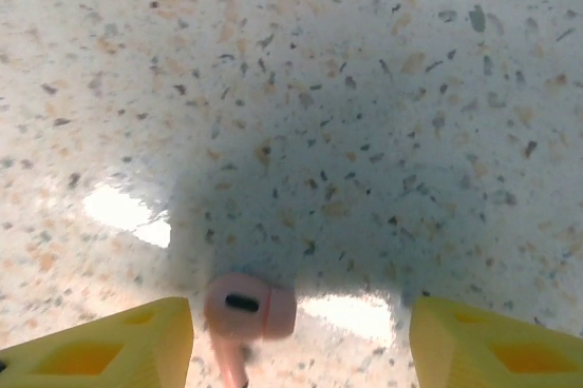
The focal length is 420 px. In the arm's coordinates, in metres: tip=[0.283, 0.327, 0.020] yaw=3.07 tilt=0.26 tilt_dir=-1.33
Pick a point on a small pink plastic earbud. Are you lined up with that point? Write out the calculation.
Small pink plastic earbud: at (248, 312)
Going straight down, the gripper lands at: (302, 300)
Offset right in the picture ~ -0.013 m
Offset up in the picture ~ -0.001 m
Picture right, in the arm's axes = (cos(yaw), sin(yaw)) = (cos(3.07), sin(3.07)) = (-0.997, 0.072)
Picture up, in the arm's axes = (-sin(yaw), cos(yaw)) = (-0.072, -0.997)
Move = offset right * picture right + offset up * picture up = -0.013 * (-0.997, 0.072) + (-0.001) * (-0.072, -0.997) = (0.013, 0.000) m
Goal = tip + move = (0.283, 0.327) + (0.013, 0.000) = (0.296, 0.327) m
Distance to move = sqrt(0.013**2 + 0.000**2) = 0.013 m
Lined up (within 0.02 m)? 0.013 < 0.02, so yes
